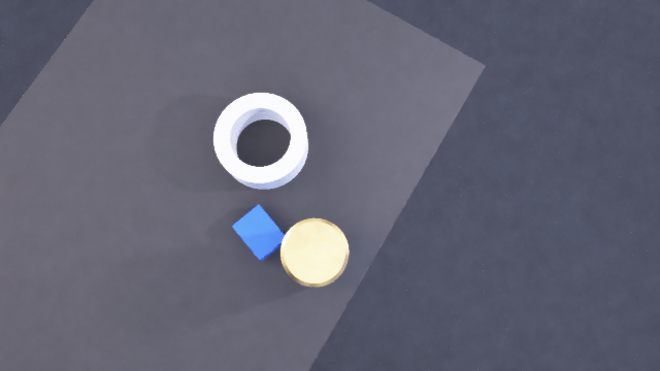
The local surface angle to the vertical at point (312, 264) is 90 degrees.
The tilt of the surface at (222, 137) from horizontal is 0 degrees.
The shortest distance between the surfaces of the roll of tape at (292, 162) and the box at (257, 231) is 23 mm.
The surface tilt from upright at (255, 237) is 90 degrees.
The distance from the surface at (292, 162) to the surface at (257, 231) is 97 mm.
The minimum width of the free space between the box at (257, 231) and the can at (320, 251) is 5 mm.
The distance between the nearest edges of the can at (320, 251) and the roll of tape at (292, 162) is 65 mm.
